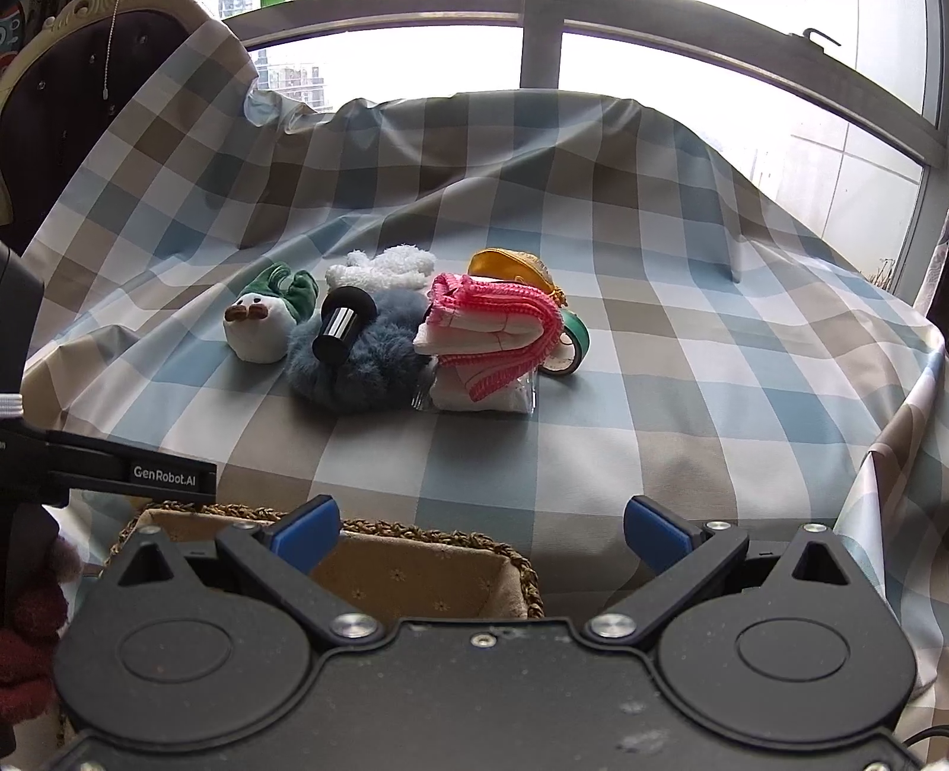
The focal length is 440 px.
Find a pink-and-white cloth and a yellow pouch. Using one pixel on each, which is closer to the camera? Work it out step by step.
Pink-and-white cloth: pixel (492, 330), depth: about 23.9 cm
Yellow pouch: pixel (489, 263), depth: about 31.4 cm
Comparison: 23.9 < 31.4
Closer to the camera: pink-and-white cloth
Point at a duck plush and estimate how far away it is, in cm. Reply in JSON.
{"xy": [271, 303], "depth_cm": 28.4}
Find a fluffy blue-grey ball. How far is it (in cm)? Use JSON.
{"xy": [380, 373], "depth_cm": 25.7}
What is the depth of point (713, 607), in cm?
6.0
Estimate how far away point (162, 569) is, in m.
0.07
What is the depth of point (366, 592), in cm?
21.6
